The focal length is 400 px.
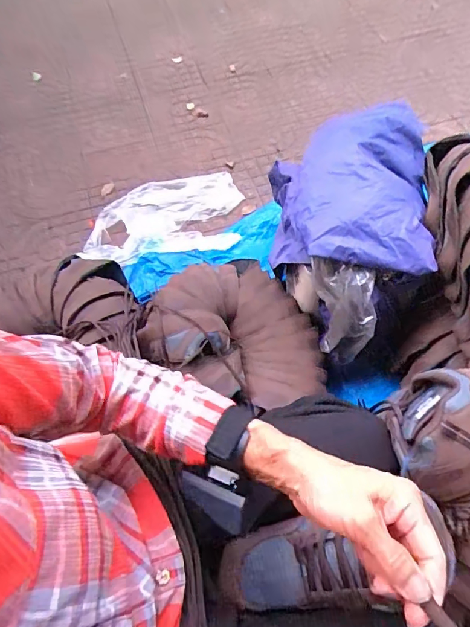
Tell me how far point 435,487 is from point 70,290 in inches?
28.36

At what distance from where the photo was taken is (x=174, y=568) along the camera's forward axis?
373 millimetres

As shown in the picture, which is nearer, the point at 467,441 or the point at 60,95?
the point at 467,441

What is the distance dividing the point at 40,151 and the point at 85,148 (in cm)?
18.7

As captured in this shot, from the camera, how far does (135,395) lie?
348 millimetres

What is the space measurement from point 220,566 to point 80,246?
0.939 metres

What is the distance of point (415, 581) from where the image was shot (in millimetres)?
248

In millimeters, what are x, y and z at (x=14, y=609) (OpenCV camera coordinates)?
(-108, 145, 195)

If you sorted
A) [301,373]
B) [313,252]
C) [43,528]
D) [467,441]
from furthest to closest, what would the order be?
[301,373], [313,252], [467,441], [43,528]

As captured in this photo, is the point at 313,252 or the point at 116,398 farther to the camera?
the point at 313,252

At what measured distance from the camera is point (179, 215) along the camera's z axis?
3.811 ft

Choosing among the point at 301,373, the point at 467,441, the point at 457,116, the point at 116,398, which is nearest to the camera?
the point at 116,398

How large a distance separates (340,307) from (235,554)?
44.4cm

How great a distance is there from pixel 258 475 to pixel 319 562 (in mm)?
162

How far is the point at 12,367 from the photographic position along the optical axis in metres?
0.258

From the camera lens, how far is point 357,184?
690 mm

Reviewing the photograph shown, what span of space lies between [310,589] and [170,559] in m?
0.146

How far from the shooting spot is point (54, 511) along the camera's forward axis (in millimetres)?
226

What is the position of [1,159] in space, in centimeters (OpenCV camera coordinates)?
(-79.7, -52.7, 135.7)

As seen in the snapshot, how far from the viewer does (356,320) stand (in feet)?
2.341

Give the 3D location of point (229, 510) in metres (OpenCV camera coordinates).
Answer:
(-0.004, 0.160, 0.323)

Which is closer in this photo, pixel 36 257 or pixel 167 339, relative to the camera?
pixel 167 339

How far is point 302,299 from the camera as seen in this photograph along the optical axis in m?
0.834
